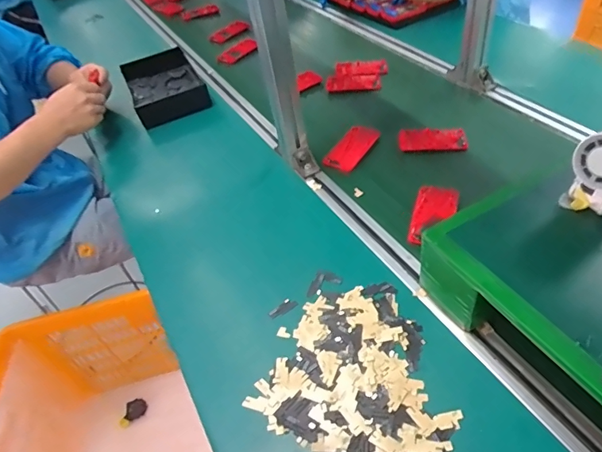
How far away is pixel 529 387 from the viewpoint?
1.610 ft

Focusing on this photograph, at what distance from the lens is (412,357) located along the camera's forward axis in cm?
49.8

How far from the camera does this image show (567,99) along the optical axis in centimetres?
123.0

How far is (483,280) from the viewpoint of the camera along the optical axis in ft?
1.429

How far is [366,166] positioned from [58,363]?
0.963 metres

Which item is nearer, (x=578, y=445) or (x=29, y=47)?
(x=578, y=445)

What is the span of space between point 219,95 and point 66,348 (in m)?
0.754

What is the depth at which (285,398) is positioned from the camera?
0.494m

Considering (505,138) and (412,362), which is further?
(505,138)

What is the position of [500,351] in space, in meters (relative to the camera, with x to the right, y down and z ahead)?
(0.242, 0.151, 0.503)

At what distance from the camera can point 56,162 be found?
1.173m

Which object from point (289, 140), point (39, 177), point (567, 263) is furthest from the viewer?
point (39, 177)

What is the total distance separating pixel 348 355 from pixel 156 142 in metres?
0.669

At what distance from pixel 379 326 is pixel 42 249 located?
0.844m

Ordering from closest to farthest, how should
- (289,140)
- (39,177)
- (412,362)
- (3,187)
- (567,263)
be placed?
1. (567,263)
2. (412,362)
3. (289,140)
4. (3,187)
5. (39,177)

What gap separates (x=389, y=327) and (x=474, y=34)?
633 mm

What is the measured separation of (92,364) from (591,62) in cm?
178.8

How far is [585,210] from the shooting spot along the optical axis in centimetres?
47.4

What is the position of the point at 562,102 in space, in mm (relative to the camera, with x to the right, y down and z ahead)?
(780, -367, 1223)

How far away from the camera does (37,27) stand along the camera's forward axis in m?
2.102

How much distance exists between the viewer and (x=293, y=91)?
0.711 m

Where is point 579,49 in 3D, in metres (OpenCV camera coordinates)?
(0.979, -0.621, 1.438)

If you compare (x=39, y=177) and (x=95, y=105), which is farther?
(x=39, y=177)
